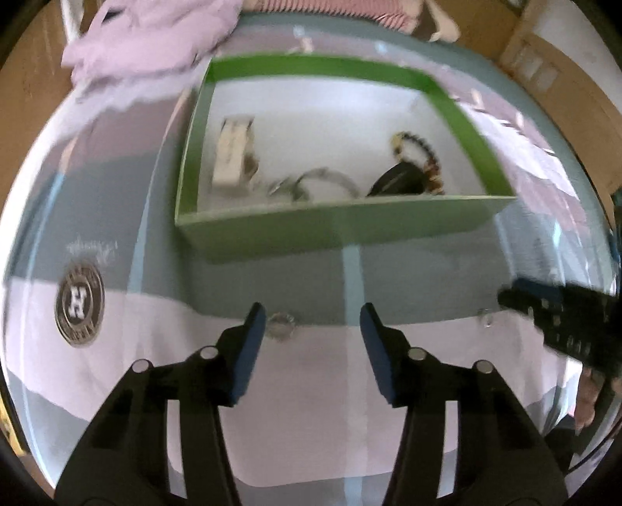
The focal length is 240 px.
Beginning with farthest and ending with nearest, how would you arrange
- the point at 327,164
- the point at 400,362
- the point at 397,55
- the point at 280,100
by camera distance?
the point at 397,55, the point at 280,100, the point at 327,164, the point at 400,362

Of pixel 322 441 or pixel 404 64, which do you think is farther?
pixel 404 64

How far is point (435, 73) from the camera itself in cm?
38.2

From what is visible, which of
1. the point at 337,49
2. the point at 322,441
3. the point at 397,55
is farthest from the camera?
the point at 397,55

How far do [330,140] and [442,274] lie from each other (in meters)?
0.178

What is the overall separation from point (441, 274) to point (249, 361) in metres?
0.184

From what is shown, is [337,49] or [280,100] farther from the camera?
[337,49]

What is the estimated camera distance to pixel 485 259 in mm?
211

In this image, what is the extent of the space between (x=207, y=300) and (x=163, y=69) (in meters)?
0.389

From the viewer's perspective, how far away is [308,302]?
0.174 meters

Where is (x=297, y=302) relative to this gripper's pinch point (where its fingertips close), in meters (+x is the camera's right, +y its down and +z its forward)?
(-0.010, 0.005, 0.042)

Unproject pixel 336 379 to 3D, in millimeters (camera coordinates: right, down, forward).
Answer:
(19, 95, 154)

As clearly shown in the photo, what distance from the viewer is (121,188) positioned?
18.7 centimetres

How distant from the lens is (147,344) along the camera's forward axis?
0.123m

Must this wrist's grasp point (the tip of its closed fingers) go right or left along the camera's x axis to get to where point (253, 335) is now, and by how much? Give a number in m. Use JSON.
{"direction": "left", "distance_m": 0.025}

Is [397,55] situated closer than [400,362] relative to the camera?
No

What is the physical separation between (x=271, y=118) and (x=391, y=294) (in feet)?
0.733

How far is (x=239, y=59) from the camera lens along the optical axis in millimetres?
188

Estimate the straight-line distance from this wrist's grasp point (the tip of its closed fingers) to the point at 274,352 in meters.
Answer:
0.053

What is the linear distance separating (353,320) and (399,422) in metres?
0.097

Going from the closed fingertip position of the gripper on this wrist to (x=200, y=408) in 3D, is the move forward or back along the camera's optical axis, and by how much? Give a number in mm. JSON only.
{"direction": "back", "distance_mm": 78}

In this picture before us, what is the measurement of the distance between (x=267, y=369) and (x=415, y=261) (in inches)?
5.96

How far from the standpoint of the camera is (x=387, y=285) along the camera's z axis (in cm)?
18.7

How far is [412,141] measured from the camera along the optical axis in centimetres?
26.0

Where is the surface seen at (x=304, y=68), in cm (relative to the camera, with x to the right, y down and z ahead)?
(-0.7, -20.2, 21.5)

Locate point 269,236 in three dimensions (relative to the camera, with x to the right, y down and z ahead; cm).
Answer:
(-2.6, -0.7, 14.7)

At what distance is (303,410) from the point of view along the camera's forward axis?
142 mm
